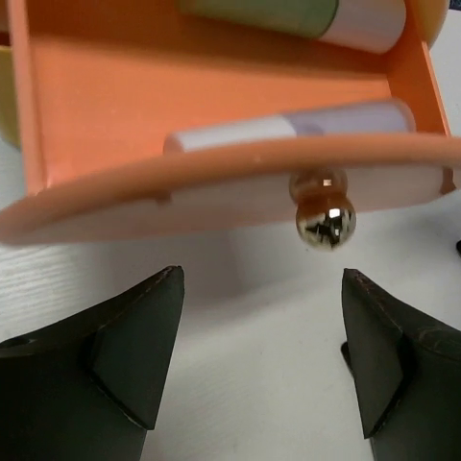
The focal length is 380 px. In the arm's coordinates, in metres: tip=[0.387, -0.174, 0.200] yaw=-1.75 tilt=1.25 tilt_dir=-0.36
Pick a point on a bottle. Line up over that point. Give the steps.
Bottle: at (363, 24)
Spot straight below the gripper: (160, 317)
Error right in the image ~ 0.042 m
Error up in the image ~ 0.123 m
Image right, in the arm's axes = (cos(yaw), sin(yaw)) = (cos(-1.75), sin(-1.75)) = (-0.178, -0.984)
Image up, in the arm's axes = (-sin(yaw), cos(yaw)) = (0.984, -0.178)
Move = error right * image right + error up * image up = 0.042 * (-0.178, -0.984) + 0.123 * (0.984, -0.178) = (0.114, -0.063) m
New position = tip + move = (0.387, -0.174) + (0.114, -0.063) = (0.501, -0.237) m
Length of the move = sqrt(0.114**2 + (-0.063)**2) = 0.130 m
Already lined up (within 0.02 m)? 0.130 >= 0.02, so no
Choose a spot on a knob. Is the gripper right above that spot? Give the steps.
Knob: at (325, 211)
Spot straight below the gripper: (160, 317)
Error right in the image ~ 0.006 m
Error up in the image ~ 0.015 m
Image right, in the arm's axes = (cos(yaw), sin(yaw)) = (cos(-1.75), sin(-1.75)) = (-0.178, -0.984)
Image up, in the arm's axes = (-sin(yaw), cos(yaw)) = (0.984, -0.178)
Move = error right * image right + error up * image up = 0.006 * (-0.178, -0.984) + 0.015 * (0.984, -0.178) = (0.014, -0.009) m
New position = tip + move = (0.387, -0.174) + (0.014, -0.009) = (0.401, -0.183) m
Length of the move = sqrt(0.014**2 + (-0.009)**2) = 0.017 m
Lined up (within 0.02 m)? 0.017 < 0.02, so yes
